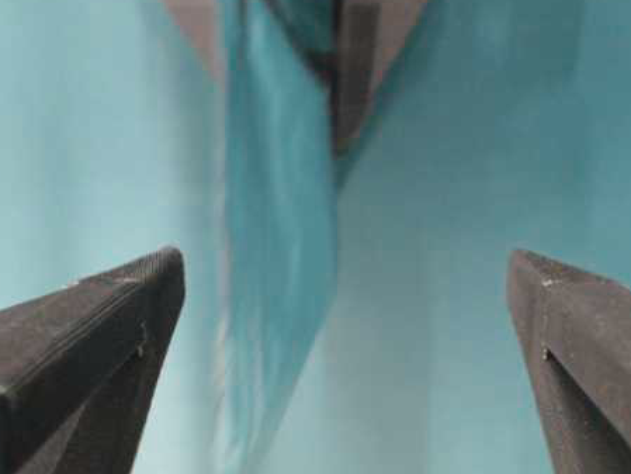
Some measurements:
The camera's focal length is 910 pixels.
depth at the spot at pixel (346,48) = 28.9 centimeters
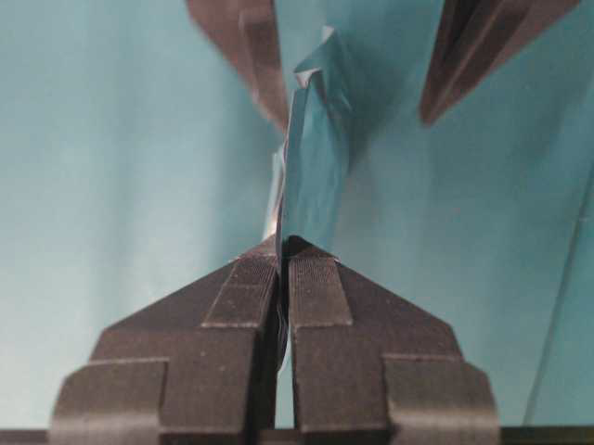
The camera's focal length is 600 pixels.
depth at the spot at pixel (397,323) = 9.2 centimeters
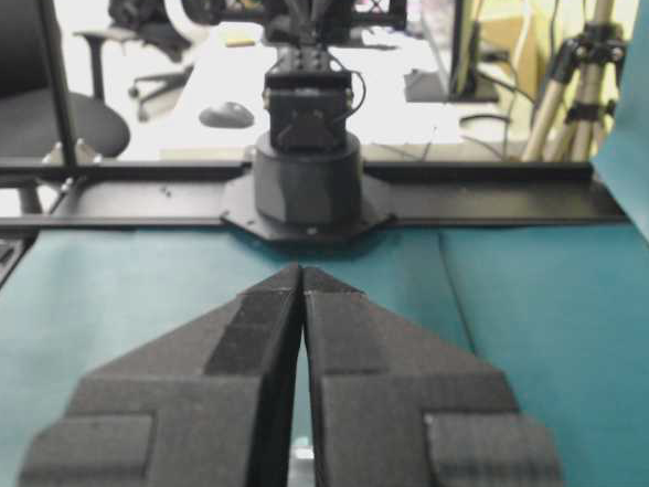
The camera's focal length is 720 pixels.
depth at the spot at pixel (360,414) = 8.1 centimeters
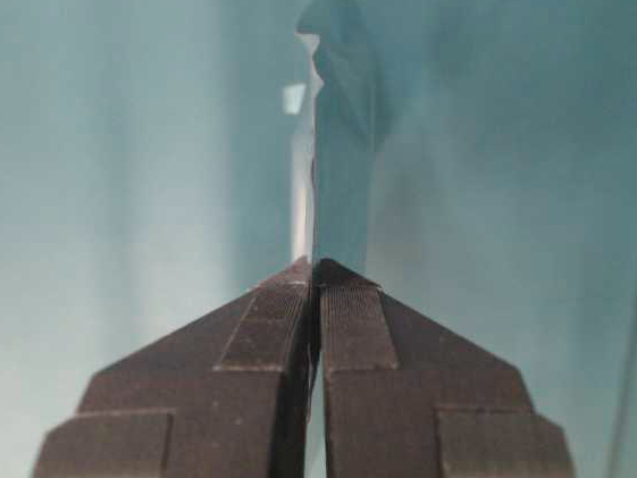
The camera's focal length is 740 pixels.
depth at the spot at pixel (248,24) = 30.6 centimeters
